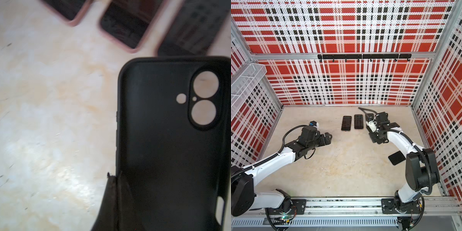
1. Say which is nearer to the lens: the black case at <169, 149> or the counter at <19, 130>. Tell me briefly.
Looks like the black case.
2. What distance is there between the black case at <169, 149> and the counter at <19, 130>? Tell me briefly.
approx 0.214 meters
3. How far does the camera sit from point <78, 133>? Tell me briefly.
Maybe 0.199 meters.
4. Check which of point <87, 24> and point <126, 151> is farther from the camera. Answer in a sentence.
I think point <87, 24>.
